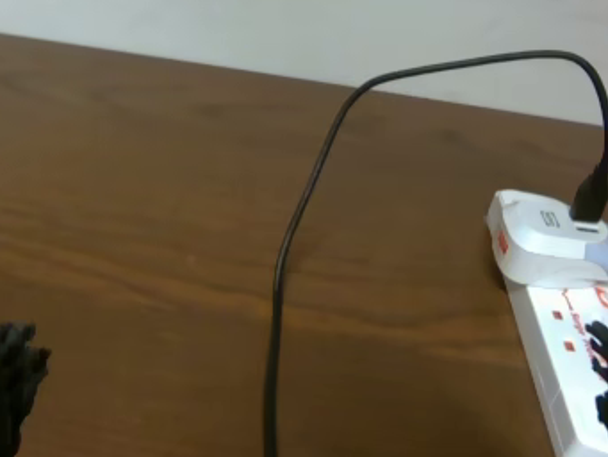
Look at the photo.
Prompt: so is the white adapter near (x=558, y=256) left of the tool tip or what
Options: Yes | No
Response: No

Prompt: Quick check: fingertips to the white adapter near (x=558, y=256), along the approach axis, how far?
Options: 11.0 cm | 20.0 cm
Response: 20.0 cm

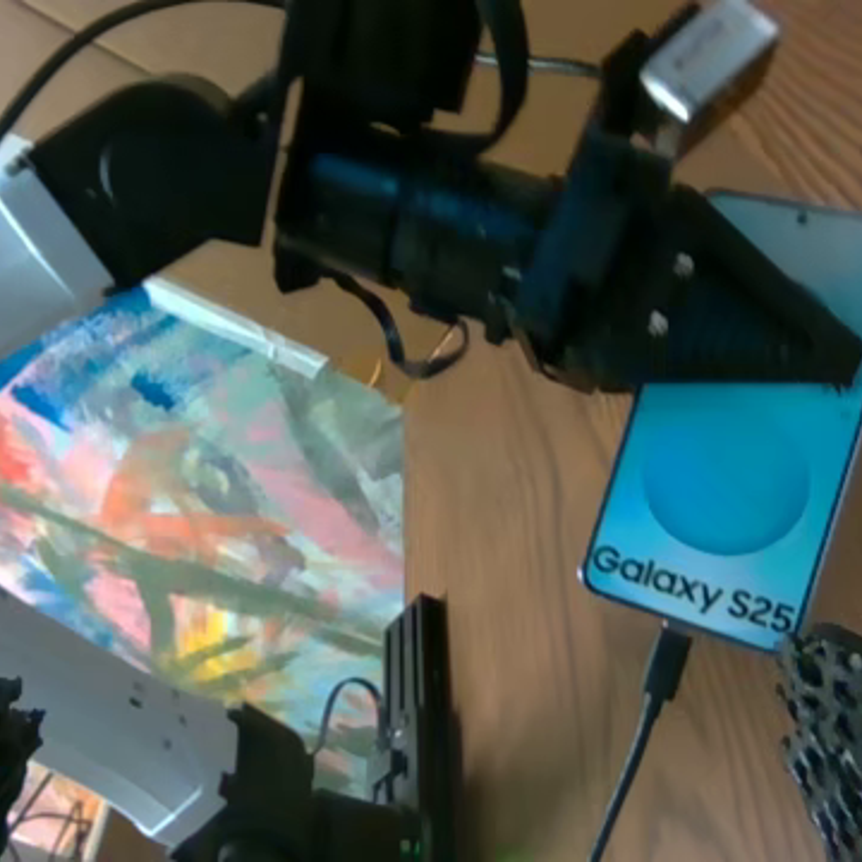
Prompt: so is the phone left of the tool tip or what
Options: No | Yes
Response: No

Prompt: Quick check: fingertips to the phone, along the approach axis, how far?
Options: 4.9 cm | 10.4 cm | 7.2 cm | 15.1 cm
Response: 15.1 cm

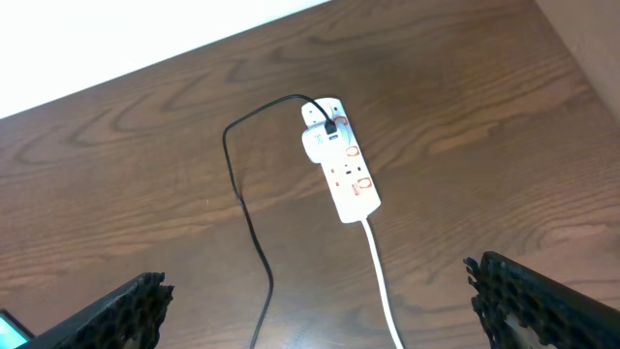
Prompt: so is the white adapter near (x=332, y=149) left of the tool tip or what
Options: No | Yes
Response: No

Prompt: Quick check: fingertips to the white adapter near (x=332, y=149), along the approach axis, how far?
Options: 78.1 cm | 36.6 cm | 167.0 cm
Response: 36.6 cm

